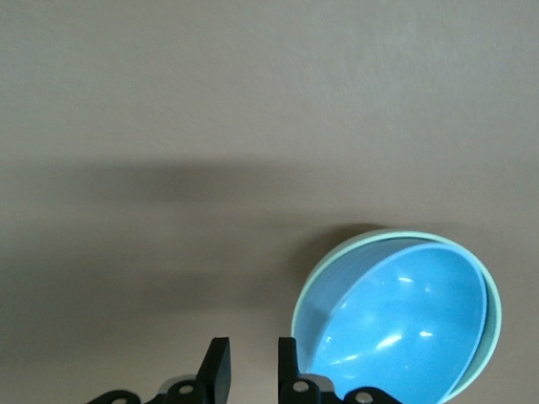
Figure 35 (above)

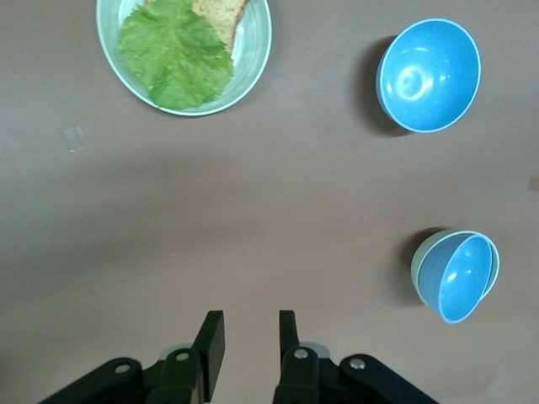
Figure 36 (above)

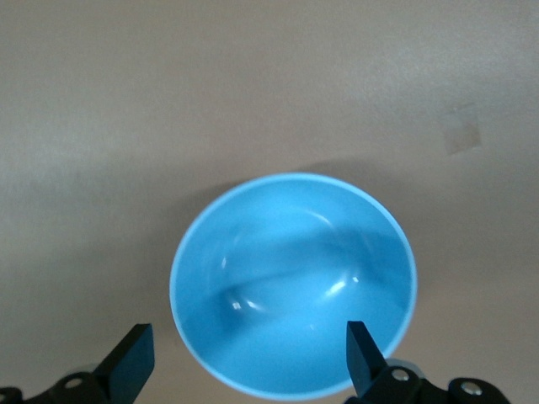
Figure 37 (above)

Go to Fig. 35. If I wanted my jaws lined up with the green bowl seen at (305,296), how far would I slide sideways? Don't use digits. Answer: Right three centimetres
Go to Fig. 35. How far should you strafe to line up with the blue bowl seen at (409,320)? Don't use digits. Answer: Right eleven centimetres
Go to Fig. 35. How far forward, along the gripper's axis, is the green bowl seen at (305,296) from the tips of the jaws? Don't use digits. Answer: Seven centimetres
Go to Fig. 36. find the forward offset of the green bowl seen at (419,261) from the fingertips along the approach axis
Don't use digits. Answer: Thirty-two centimetres
